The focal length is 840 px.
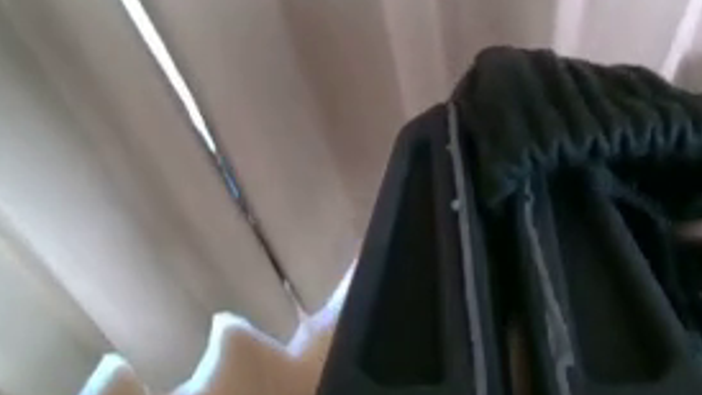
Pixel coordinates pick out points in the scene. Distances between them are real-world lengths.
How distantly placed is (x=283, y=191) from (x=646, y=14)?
498 mm

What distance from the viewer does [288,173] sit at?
0.994 meters

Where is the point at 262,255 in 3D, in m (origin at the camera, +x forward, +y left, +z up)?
(1.113, 0.116, -0.075)

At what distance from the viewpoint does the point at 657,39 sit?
1065mm

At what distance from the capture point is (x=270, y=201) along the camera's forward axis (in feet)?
3.317

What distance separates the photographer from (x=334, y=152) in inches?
39.86

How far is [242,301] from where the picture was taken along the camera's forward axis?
3.983ft

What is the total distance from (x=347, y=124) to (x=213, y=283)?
347 mm

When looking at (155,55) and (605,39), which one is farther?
(605,39)

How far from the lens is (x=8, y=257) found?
950mm

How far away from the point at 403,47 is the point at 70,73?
33.6 centimetres

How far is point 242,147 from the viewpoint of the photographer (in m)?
0.906

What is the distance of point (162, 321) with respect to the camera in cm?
119.3

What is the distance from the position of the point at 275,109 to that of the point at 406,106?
0.556ft

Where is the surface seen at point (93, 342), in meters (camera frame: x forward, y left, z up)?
(1.199, 0.359, -0.201)

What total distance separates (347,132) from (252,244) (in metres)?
0.210

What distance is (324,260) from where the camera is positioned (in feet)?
3.951

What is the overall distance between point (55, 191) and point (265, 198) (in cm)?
23.7

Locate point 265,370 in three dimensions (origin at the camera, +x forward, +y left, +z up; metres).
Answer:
(1.283, 0.129, -0.261)
